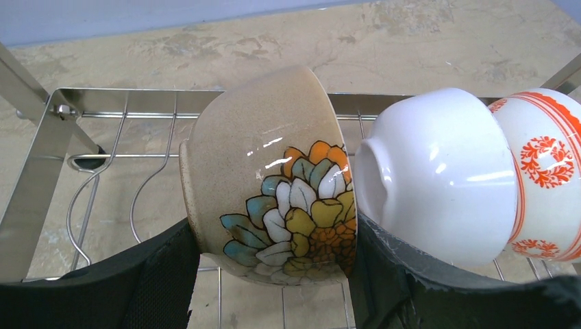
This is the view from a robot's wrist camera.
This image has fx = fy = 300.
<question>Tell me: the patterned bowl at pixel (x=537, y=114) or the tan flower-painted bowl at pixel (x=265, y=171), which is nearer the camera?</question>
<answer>The tan flower-painted bowl</answer>
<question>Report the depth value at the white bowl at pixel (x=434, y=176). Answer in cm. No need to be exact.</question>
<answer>14 cm</answer>
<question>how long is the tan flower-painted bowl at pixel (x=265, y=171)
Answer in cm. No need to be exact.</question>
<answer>8 cm</answer>
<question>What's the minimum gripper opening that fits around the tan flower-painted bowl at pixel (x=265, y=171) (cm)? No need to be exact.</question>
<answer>6 cm</answer>
